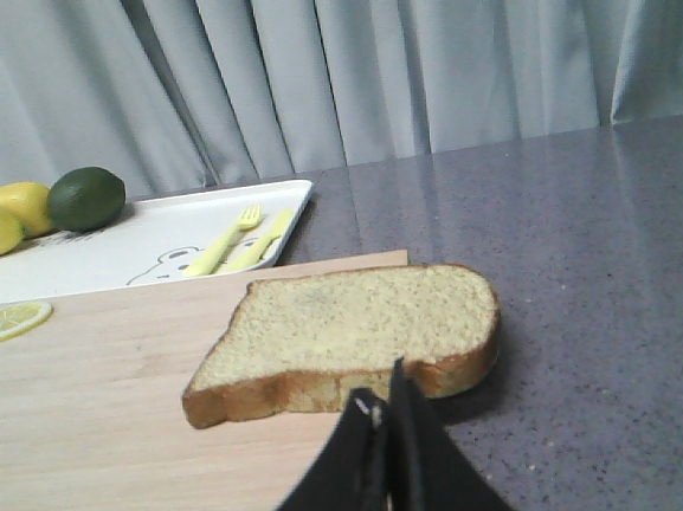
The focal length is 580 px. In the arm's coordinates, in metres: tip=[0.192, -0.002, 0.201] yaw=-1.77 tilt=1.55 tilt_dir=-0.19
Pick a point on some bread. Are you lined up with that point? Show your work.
Bread: at (305, 340)
Going straight down, the gripper lands: below the picture
Error right in the picture ≈ -0.049 m
Error up in the picture ≈ 0.152 m
Picture right, in the arm's axes = (cos(yaw), sin(yaw)) = (cos(-1.77), sin(-1.77)) = (-0.198, -0.980)
Picture up, in the arm's axes = (-sin(yaw), cos(yaw)) = (0.980, -0.198)
Move = error right · picture right + error up · picture up = -0.049 · (-0.198, -0.980) + 0.152 · (0.980, -0.198) = (0.159, 0.018) m
New position = tip + move = (0.192, -0.002) + (0.159, 0.018) = (0.351, 0.016) m
Distance to move = √(0.159² + 0.018²) = 0.160 m
Lined up (within 0.02 m)? 0.160 ≥ 0.02, so no
